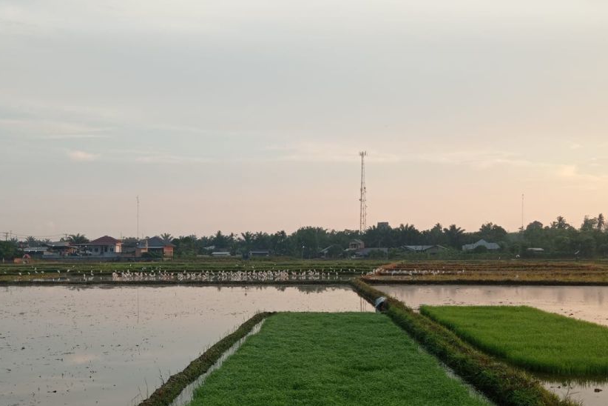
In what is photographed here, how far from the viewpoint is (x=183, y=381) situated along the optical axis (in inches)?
447

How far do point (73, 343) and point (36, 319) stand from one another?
18.2 feet

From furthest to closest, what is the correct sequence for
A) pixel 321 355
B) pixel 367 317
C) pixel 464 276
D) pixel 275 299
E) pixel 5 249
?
pixel 5 249
pixel 464 276
pixel 275 299
pixel 367 317
pixel 321 355

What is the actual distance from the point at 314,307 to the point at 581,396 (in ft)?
51.9

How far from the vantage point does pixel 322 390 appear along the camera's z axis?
34.1 ft

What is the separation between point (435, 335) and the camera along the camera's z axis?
15.7 metres

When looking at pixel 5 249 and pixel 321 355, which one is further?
pixel 5 249

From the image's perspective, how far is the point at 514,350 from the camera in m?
13.8

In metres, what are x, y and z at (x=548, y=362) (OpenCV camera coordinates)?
(4.43, 2.89, 12.56)

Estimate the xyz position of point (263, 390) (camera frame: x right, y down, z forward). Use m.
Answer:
(-0.61, 2.84, 10.42)

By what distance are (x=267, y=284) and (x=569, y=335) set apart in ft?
82.9

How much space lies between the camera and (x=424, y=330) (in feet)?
54.3

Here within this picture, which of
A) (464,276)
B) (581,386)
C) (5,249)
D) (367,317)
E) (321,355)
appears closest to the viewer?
(581,386)

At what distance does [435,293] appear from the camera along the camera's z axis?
30.6m

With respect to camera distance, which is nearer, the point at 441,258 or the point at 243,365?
the point at 243,365

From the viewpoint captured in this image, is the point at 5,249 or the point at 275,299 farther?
the point at 5,249

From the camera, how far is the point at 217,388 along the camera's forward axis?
34.8ft

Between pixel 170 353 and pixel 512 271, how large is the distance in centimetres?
3450

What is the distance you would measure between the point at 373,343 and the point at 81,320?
32.0 feet

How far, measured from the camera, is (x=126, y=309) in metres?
24.2

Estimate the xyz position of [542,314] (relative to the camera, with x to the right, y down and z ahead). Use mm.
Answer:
(6949, 3253, 20249)

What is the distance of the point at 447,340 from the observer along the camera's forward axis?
15.1 metres

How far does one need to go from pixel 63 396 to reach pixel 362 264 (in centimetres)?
5077
